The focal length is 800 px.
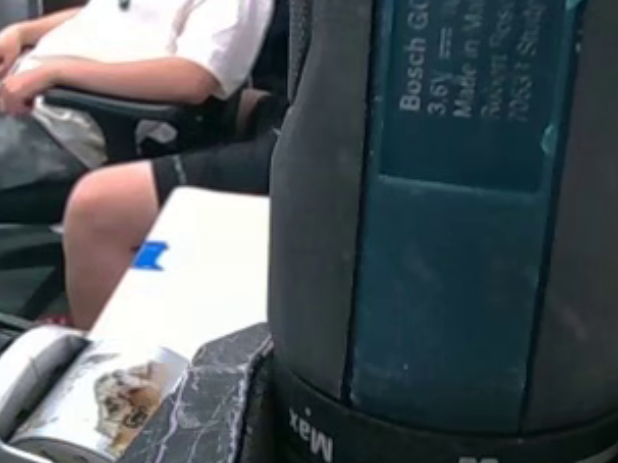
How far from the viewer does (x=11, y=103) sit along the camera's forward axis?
1.389 meters

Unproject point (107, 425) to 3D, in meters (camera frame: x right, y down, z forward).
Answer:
(-0.059, 0.058, 0.241)

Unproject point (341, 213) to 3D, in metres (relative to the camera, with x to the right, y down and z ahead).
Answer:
(0.003, -0.001, 0.066)

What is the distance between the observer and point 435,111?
6.1 cm

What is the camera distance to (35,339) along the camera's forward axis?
0.263 m

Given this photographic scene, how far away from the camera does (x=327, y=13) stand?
6.4cm

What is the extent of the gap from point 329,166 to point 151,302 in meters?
0.444

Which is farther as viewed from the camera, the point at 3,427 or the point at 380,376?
the point at 3,427

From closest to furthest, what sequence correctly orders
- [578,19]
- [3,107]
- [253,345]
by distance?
1. [578,19]
2. [253,345]
3. [3,107]

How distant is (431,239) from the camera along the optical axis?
6.3cm

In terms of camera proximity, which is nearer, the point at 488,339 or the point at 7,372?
the point at 488,339

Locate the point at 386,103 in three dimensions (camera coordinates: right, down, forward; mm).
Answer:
(6, -10, 62)

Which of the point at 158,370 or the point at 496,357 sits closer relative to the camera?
the point at 496,357

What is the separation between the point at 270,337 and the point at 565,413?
0.031 meters

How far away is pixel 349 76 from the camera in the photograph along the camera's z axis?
2.50 inches

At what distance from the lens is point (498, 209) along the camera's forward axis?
0.200 feet

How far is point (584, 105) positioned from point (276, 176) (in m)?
0.028

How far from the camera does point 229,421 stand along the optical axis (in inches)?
2.72

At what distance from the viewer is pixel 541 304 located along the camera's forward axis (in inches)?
2.45

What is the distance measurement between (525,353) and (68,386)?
0.216m

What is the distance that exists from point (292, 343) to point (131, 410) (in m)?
0.184

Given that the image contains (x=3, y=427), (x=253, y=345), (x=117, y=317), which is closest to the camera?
(x=253, y=345)
